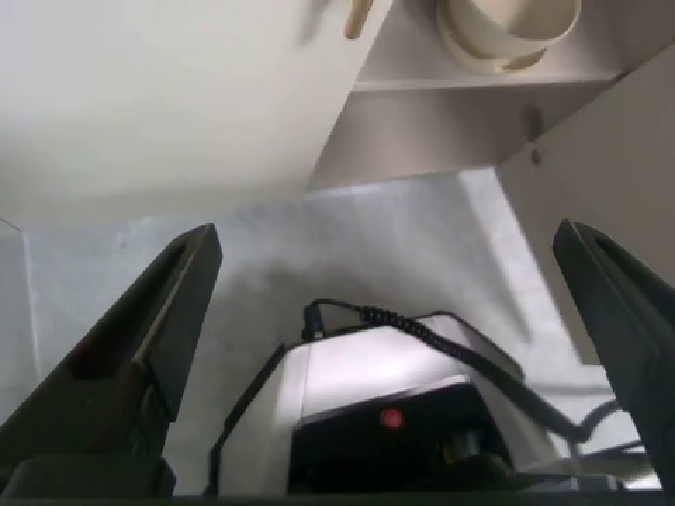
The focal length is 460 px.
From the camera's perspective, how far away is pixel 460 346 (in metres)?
0.623

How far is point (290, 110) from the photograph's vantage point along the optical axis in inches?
18.33

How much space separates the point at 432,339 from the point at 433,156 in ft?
1.107

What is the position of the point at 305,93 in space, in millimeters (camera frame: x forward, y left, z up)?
(441, 30, 154)

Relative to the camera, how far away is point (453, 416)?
1.984 feet

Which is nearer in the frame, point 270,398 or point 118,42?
point 118,42

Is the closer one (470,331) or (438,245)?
(470,331)

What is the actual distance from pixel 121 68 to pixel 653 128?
1.983 ft

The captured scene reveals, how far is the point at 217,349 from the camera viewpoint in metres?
0.783

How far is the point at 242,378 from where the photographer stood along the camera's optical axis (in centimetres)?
78.2

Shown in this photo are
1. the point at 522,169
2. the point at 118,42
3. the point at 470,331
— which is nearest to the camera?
the point at 118,42

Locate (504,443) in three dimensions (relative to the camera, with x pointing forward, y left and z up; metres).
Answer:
(0.607, -0.231, -0.264)

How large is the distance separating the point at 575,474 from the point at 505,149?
0.564 m

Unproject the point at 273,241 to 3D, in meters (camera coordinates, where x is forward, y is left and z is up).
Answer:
(0.844, 0.116, 0.021)

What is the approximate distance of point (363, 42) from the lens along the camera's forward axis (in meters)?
0.378

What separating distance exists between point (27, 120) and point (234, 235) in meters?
0.462

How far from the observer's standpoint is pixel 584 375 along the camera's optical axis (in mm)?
940

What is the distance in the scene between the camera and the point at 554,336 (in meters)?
0.944

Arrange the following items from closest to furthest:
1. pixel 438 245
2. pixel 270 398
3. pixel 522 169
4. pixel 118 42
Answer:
1. pixel 118 42
2. pixel 270 398
3. pixel 522 169
4. pixel 438 245

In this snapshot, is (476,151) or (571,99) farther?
(476,151)

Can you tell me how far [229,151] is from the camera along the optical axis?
53.0 cm

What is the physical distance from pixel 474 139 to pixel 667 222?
1.139ft

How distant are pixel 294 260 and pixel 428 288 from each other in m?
0.272
